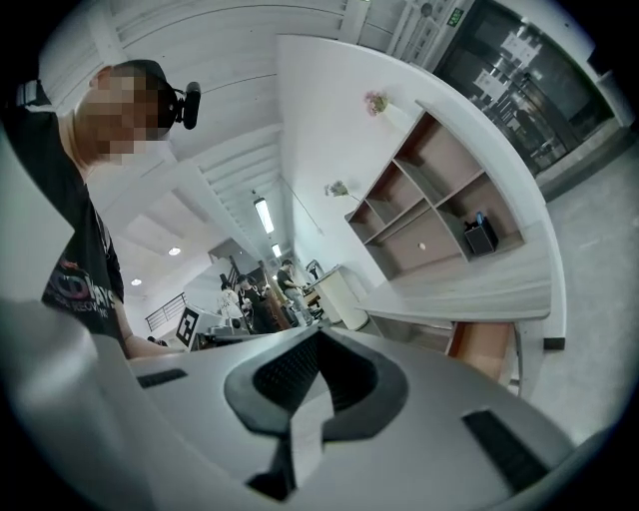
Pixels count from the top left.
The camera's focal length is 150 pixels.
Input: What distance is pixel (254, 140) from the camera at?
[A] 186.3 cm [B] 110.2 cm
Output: B
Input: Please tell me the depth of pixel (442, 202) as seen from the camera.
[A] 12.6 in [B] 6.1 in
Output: A
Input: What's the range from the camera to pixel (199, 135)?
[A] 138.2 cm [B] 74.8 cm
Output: B
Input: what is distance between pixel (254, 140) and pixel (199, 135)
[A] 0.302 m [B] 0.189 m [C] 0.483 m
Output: C
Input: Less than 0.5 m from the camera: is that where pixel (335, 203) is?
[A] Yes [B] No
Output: B
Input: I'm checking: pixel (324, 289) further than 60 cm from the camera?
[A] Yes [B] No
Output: A
